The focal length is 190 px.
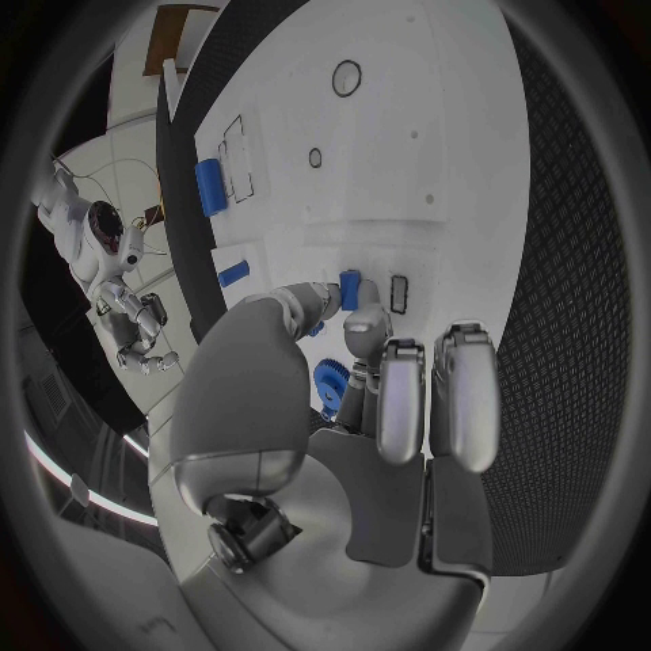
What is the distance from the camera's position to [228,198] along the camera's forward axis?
0.669 ft

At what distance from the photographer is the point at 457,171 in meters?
0.07

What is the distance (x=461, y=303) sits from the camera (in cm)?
10.2

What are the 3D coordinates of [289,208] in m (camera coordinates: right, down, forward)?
(-0.036, -0.088, 0.154)

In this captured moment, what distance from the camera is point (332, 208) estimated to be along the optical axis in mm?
123

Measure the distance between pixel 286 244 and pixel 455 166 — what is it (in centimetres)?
15.1

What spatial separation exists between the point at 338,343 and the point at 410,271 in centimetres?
10.0

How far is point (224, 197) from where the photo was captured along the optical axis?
20.0 cm

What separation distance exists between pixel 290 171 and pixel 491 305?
0.17 metres

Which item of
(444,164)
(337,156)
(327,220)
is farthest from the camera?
(327,220)

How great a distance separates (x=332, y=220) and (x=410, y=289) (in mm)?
68

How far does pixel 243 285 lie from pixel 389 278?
20.0 centimetres

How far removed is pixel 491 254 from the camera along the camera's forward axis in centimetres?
7.9

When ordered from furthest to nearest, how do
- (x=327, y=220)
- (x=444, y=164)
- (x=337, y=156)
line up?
(x=327, y=220)
(x=337, y=156)
(x=444, y=164)

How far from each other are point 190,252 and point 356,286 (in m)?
0.52

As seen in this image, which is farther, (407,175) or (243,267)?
(243,267)

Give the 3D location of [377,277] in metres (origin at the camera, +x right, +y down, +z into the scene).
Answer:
(0.034, -0.029, 0.125)

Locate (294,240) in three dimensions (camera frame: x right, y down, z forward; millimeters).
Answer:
(-32, -66, 166)

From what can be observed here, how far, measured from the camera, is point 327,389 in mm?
204

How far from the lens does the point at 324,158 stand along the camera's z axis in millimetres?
110

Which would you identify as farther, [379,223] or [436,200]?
[379,223]

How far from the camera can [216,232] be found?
258 mm
